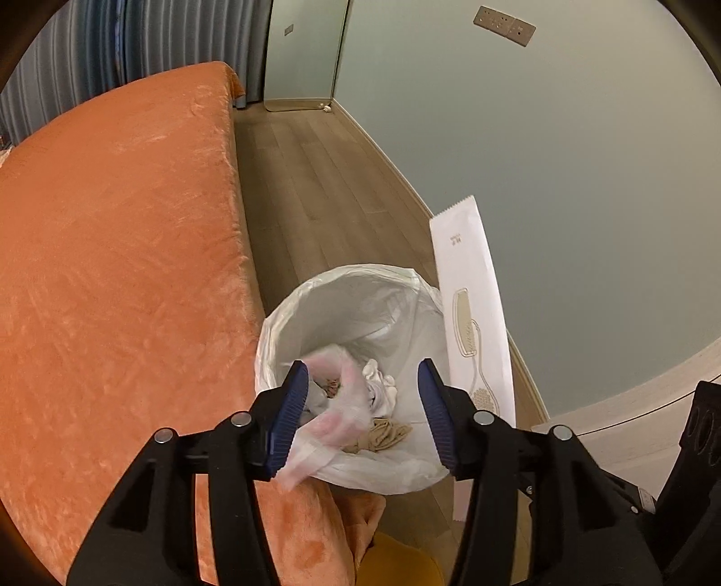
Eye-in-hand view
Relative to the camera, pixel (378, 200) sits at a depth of 48.1 inches.
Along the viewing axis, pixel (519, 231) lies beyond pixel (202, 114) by 10.7 inches.
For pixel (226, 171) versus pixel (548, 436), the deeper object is pixel (226, 171).
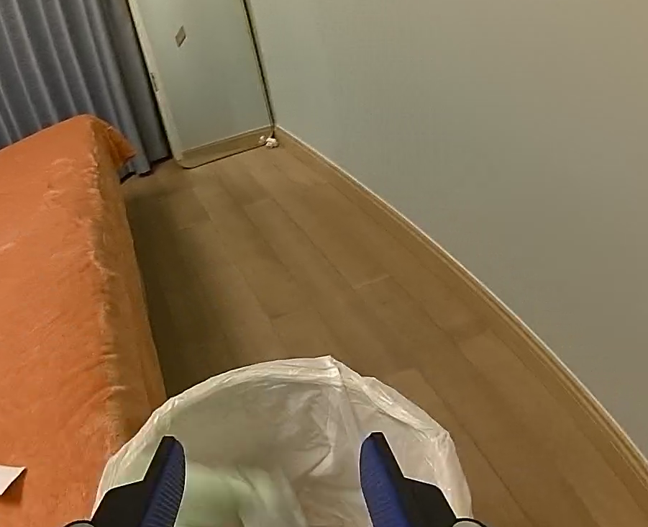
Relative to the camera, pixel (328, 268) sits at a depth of 51.2 inches.
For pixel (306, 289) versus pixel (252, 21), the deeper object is pixel (252, 21).
